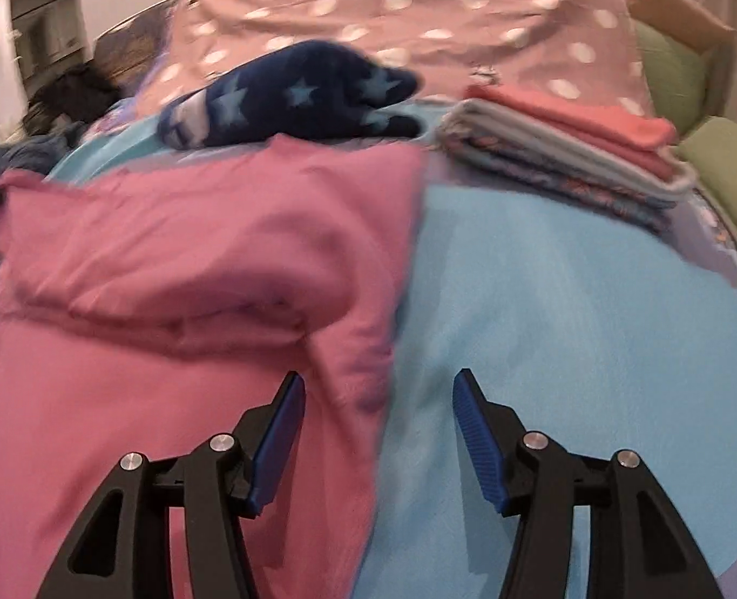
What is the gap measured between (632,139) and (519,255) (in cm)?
16.3

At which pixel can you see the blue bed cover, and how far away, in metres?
(575, 320), 0.138 metres

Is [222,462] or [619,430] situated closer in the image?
[222,462]

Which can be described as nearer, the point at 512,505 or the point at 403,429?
the point at 512,505

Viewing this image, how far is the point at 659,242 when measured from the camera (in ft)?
0.618

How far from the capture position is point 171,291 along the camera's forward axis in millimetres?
129

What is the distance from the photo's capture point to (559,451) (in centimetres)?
6.7

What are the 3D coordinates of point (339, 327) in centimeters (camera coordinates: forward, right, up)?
(12.3, -1.1, -1.0)

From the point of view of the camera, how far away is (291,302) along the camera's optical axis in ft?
0.423

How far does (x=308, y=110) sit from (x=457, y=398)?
0.843 feet

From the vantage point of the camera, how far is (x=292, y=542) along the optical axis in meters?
0.081

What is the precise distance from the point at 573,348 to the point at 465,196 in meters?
0.119

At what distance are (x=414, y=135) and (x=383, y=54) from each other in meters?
0.388

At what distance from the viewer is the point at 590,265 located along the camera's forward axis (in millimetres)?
162

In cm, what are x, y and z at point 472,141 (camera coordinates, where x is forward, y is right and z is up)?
(20.8, 7.3, 11.2)

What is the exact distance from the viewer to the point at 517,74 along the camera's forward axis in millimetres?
563

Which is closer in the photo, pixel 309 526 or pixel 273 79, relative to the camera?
pixel 309 526

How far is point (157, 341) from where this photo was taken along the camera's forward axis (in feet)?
0.430
